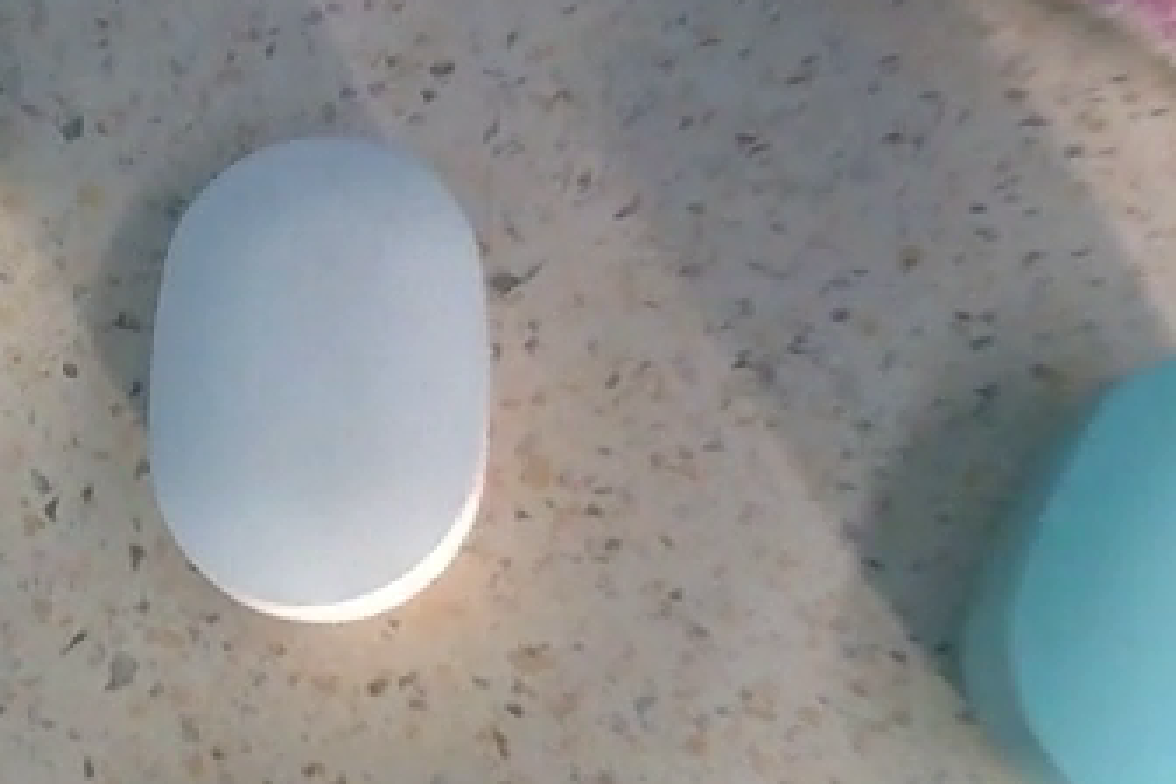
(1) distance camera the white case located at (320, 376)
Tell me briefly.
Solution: Estimated at 160 mm.
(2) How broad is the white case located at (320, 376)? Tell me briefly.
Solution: Around 40 mm, I'd say.
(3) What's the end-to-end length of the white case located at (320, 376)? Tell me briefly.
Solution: It's about 59 mm long.
